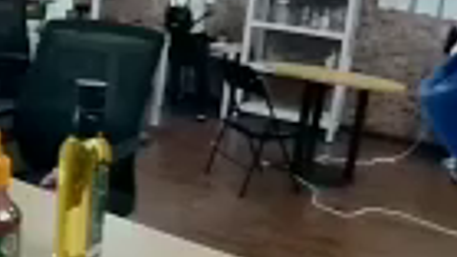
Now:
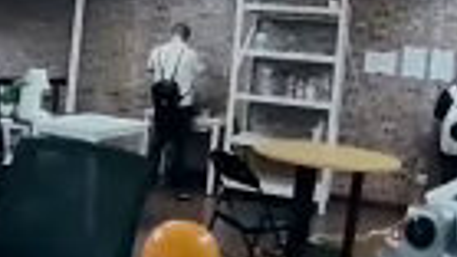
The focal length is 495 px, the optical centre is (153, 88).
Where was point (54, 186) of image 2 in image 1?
[77, 72]
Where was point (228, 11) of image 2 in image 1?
out of view
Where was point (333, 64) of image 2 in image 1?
out of view
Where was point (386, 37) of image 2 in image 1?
out of view
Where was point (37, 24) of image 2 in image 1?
out of view
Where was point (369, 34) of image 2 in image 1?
out of view
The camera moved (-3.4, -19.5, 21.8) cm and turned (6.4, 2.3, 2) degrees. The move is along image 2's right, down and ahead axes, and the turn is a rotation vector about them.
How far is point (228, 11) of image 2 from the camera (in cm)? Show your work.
In image 1: out of view, so can't triangulate
Estimated depth ≈ 495.5 cm
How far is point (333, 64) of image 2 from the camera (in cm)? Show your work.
In image 1: out of view, so can't triangulate
Estimated depth ≈ 440.3 cm
